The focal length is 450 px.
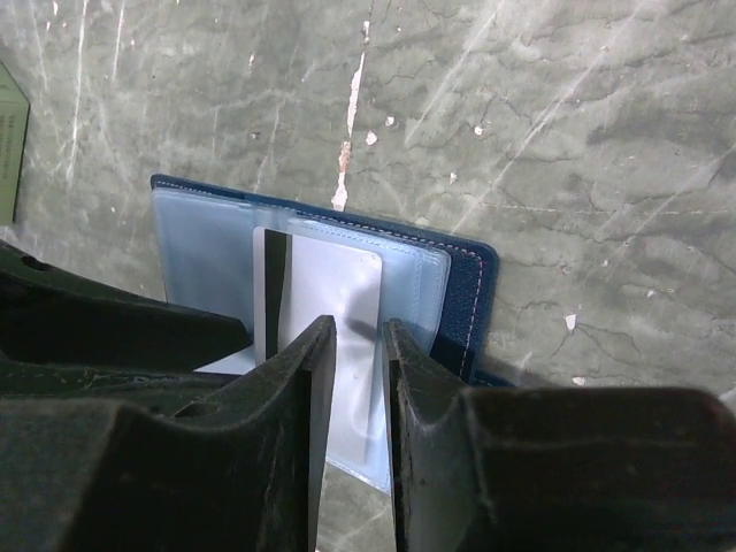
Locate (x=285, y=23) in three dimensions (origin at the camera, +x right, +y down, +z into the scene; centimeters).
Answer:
(-3.1, -8.4, 15.1)

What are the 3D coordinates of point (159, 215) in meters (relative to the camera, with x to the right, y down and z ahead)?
(-0.106, -0.028, 0.218)

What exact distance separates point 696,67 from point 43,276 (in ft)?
0.653

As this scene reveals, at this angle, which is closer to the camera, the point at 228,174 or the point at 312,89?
the point at 312,89

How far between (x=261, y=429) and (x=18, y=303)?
0.141 m

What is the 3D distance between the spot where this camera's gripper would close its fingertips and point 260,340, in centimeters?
5.8

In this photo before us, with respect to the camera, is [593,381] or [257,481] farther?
[593,381]

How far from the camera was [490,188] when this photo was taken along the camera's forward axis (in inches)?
5.00

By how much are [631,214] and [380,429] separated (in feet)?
0.361

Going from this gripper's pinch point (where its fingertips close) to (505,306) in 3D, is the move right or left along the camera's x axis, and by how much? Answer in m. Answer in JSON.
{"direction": "right", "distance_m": 0.041}

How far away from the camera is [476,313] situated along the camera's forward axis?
137 mm

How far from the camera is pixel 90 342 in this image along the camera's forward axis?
0.552 feet

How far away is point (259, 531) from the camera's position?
65mm

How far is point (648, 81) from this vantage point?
0.331 ft

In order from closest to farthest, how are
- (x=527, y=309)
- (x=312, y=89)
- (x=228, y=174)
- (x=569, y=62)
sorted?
(x=569, y=62) < (x=527, y=309) < (x=312, y=89) < (x=228, y=174)

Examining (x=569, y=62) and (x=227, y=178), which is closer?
(x=569, y=62)

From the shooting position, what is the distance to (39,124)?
26.8 cm

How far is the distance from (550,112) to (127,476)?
116mm

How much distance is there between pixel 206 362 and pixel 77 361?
1.84 inches

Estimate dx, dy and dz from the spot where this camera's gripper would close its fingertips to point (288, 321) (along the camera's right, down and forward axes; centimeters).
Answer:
(-3.2, 0.2, 2.8)

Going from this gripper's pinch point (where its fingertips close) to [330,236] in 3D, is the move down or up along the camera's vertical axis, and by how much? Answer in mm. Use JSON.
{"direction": "up", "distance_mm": 30}

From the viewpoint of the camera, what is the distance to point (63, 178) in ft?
0.882

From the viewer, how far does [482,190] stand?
0.129 meters

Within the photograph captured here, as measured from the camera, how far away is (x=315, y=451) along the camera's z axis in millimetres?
101

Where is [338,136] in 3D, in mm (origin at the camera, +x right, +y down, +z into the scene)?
(-13, -46, 151)

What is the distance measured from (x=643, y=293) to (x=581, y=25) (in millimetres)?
66

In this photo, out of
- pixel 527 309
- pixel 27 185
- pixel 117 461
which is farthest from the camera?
pixel 27 185
